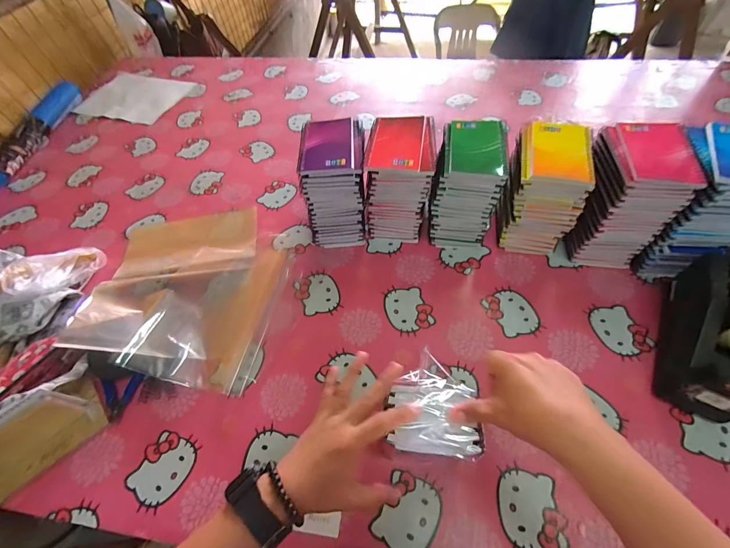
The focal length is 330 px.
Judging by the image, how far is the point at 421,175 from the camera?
48.6 cm

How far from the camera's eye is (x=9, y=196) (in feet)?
2.519

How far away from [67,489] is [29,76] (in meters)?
1.128

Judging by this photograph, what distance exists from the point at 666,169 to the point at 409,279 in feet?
1.225

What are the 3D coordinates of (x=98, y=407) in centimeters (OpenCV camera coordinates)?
(-38.4, 19.2, 47.4)

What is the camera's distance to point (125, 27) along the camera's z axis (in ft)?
3.789

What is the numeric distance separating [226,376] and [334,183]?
13.11 inches

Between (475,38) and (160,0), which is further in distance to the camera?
(475,38)

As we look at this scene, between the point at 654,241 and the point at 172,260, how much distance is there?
0.810 metres

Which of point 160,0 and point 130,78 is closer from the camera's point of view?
point 130,78

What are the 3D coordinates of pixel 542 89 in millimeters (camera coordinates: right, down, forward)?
(481, -499, 890)

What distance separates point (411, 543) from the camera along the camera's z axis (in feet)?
1.236

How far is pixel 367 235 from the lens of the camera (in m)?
0.618

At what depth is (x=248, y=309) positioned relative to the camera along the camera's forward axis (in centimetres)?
54.8

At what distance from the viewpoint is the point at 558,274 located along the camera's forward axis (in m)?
0.556

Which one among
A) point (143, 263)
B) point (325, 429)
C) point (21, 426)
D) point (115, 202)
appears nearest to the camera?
point (325, 429)

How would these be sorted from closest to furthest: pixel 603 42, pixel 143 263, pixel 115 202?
1. pixel 143 263
2. pixel 115 202
3. pixel 603 42

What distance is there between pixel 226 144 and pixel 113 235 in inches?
13.38

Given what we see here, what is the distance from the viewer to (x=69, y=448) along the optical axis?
444mm

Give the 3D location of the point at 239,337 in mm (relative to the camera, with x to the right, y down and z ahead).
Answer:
(-198, 101, 519)

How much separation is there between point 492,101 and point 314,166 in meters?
0.626

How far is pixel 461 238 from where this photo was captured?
600 mm

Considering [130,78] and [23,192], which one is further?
[130,78]
